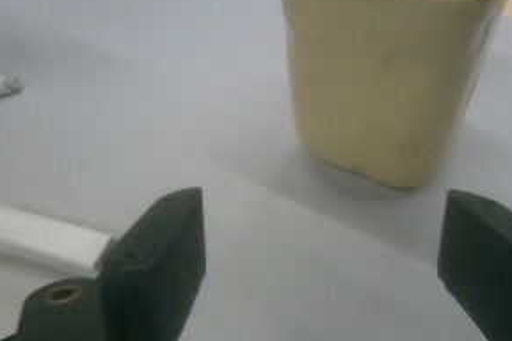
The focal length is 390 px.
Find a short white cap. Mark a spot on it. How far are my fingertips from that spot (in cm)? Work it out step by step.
Where the fingertips would meet: at (318, 209), depth: about 11.2 cm
Short white cap: at (27, 235), depth: about 19.3 cm
Forward = object depth - fingertip depth = 19.3 - 11.2 = 8.1 cm
Right of the fingertips: about -14.0 cm
Down from the fingertips: about 1.8 cm
Distance = sqrt(forward^2 + right^2 + down^2) = sqrt(8.1^2 + (-14.0)^2 + 1.8^2) = 16.3 cm
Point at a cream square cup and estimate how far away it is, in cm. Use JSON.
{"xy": [386, 71], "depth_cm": 15.4}
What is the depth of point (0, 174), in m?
0.251
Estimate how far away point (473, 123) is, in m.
0.242
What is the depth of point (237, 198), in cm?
22.2
